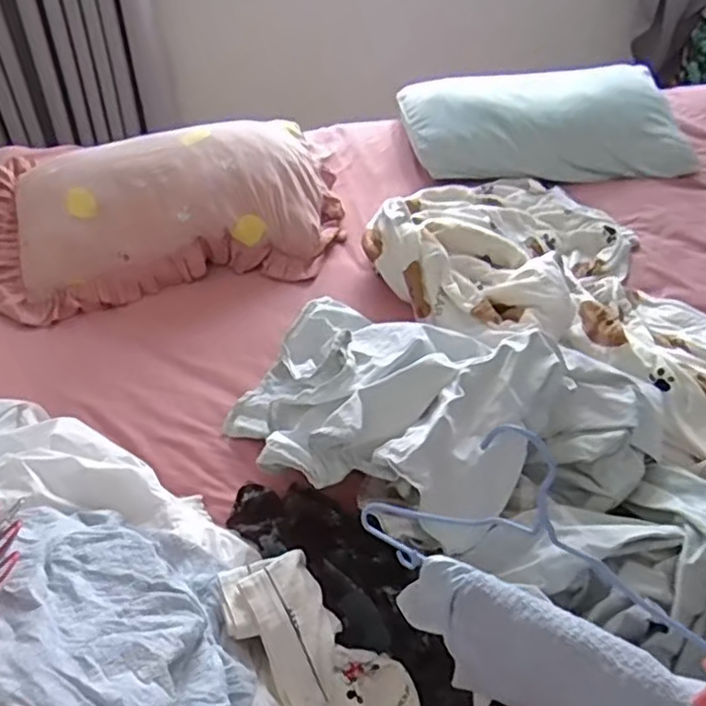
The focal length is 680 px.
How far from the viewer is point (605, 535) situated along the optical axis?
0.809 meters

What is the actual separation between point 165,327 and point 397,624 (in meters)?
0.725

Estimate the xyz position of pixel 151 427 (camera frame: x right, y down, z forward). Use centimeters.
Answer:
(-33.9, 12.6, 111.9)

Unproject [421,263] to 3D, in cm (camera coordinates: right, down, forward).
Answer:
(12.0, -15.8, 126.7)

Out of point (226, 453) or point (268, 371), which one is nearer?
point (226, 453)

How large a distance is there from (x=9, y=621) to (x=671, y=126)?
187.0 centimetres

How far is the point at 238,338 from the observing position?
129.3cm

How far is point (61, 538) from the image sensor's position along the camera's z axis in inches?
29.67

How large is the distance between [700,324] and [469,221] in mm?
471

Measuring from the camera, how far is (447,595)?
663 mm

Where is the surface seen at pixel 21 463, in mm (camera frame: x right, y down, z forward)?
(-478, 160, 952)

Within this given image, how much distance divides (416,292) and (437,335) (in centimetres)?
23.2

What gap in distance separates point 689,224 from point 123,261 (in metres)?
1.246

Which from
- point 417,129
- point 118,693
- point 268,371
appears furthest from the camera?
point 417,129

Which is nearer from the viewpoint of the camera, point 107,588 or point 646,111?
point 107,588

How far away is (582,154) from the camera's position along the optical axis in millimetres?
1714

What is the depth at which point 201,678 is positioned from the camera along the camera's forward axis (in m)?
0.650

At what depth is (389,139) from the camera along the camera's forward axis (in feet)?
5.984

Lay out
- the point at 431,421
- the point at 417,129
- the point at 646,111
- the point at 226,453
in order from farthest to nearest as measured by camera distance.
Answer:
the point at 646,111
the point at 417,129
the point at 226,453
the point at 431,421

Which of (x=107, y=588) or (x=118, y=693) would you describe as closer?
(x=118, y=693)

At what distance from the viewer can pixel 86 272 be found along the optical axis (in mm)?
1322

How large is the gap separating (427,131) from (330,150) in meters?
0.252

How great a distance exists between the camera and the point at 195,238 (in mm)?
1352
